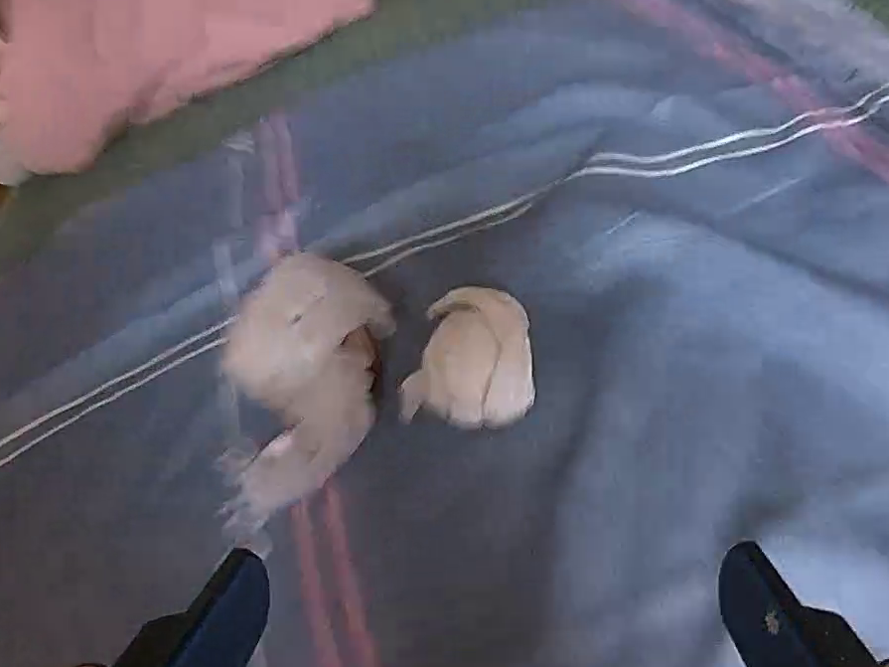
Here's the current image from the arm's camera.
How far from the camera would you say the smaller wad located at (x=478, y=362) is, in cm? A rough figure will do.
roughly 23 cm
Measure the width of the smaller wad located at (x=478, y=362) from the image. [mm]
roughly 43 mm
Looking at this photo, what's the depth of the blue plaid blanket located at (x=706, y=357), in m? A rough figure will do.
roughly 0.23 m
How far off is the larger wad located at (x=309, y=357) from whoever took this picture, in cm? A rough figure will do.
roughly 22 cm
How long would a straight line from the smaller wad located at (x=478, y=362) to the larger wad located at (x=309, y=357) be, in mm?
roughly 63 mm
